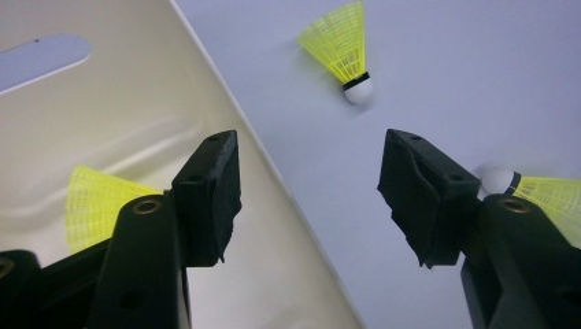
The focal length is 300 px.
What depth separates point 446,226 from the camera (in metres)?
0.078

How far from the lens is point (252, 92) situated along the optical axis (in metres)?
0.280

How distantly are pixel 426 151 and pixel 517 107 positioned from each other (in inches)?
11.67

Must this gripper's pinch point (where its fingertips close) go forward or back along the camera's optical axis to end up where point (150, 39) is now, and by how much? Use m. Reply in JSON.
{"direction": "forward", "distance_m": 0.066}

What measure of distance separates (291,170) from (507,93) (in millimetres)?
245

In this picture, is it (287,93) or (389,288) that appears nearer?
(389,288)

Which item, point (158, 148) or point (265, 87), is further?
point (265, 87)

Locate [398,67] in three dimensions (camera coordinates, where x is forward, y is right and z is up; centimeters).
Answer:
(30.3, 11.0, 9.9)

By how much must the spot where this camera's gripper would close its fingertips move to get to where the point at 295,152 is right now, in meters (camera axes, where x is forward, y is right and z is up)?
(0.162, 0.000, 0.006)

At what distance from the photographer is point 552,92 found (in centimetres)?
31.6

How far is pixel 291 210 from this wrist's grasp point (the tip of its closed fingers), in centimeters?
15.6

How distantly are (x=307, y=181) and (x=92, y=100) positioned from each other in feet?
0.571

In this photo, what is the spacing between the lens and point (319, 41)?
25.1 centimetres

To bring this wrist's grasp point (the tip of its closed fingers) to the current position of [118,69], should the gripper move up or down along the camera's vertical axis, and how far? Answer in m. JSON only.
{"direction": "up", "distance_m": 0.057}

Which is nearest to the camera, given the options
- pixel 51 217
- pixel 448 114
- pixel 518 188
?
pixel 51 217

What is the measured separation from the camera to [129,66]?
0.192 metres

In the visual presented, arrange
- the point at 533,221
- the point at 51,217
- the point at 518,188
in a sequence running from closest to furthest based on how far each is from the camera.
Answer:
the point at 533,221
the point at 51,217
the point at 518,188

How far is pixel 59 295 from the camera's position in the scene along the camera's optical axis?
62mm

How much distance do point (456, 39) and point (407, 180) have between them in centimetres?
30.4

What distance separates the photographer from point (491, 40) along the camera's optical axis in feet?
1.066

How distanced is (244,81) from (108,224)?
16.5 centimetres

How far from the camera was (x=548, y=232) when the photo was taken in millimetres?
63

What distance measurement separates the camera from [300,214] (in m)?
0.257

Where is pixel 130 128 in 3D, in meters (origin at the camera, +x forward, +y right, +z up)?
(0.246, -0.133, 0.030)

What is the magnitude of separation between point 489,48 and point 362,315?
12.09 inches

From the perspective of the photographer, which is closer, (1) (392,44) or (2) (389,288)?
(2) (389,288)

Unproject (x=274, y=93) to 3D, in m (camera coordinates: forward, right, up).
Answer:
(0.282, -0.015, 0.067)
